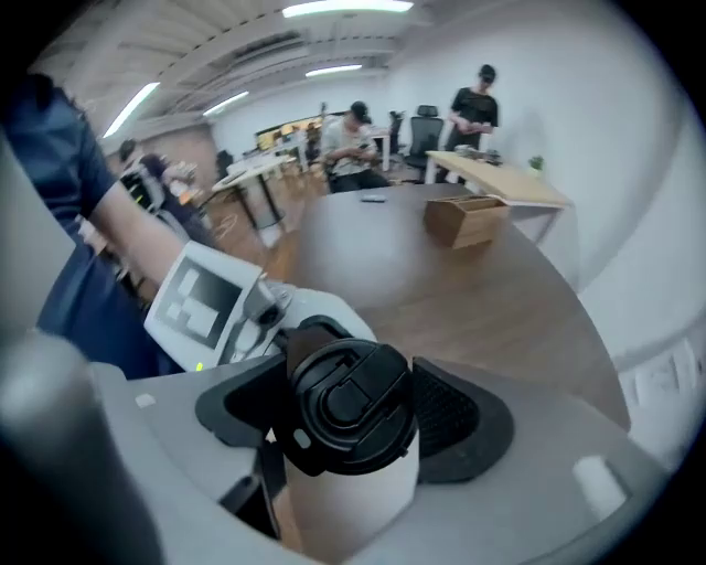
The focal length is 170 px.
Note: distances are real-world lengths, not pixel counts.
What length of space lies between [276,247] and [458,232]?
1774 mm

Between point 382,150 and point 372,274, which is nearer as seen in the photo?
point 372,274

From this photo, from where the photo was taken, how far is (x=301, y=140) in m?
3.392

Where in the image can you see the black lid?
(353, 408)

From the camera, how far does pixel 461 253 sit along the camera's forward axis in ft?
1.308

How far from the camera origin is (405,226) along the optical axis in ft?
1.612

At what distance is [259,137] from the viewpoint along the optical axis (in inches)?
134.67

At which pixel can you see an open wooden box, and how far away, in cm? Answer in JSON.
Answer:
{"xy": [468, 219], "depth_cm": 33.9}

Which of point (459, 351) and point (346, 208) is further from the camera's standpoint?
point (346, 208)

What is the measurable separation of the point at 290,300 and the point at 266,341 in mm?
41

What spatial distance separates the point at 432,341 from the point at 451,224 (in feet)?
0.983

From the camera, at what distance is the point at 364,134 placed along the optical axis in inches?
48.19

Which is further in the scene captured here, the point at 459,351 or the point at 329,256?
the point at 329,256

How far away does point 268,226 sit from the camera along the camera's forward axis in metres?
2.029

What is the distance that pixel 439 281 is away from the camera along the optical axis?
0.353 metres

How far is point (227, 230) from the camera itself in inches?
86.35

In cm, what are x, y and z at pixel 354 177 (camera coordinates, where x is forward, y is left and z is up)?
(137.9, -2.1, 91.8)

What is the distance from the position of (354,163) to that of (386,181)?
13.18 inches

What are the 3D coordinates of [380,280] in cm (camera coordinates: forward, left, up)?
(37.4, -6.3, -0.7)
